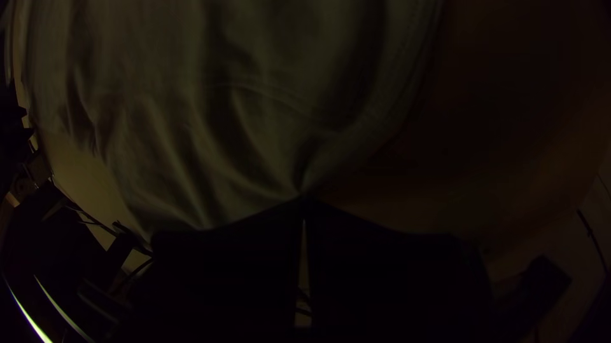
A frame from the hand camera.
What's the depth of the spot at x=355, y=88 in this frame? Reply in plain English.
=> The estimated depth of the spot at x=355, y=88 from the camera is 7 cm.
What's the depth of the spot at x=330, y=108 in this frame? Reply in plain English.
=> The estimated depth of the spot at x=330, y=108 from the camera is 8 cm.
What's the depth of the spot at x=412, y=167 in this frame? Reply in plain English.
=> The estimated depth of the spot at x=412, y=167 from the camera is 9 cm.
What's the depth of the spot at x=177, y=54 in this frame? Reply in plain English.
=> The estimated depth of the spot at x=177, y=54 from the camera is 8 cm.
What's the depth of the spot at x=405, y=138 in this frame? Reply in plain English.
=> The estimated depth of the spot at x=405, y=138 from the camera is 9 cm.
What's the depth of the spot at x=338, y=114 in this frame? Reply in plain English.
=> The estimated depth of the spot at x=338, y=114 from the camera is 8 cm.
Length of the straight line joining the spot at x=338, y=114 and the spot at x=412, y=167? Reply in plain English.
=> Straight-line distance, the spot at x=338, y=114 to the spot at x=412, y=167: 5 cm.
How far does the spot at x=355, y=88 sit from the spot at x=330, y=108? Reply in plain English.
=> The estimated distance from the spot at x=355, y=88 to the spot at x=330, y=108 is 1 cm.
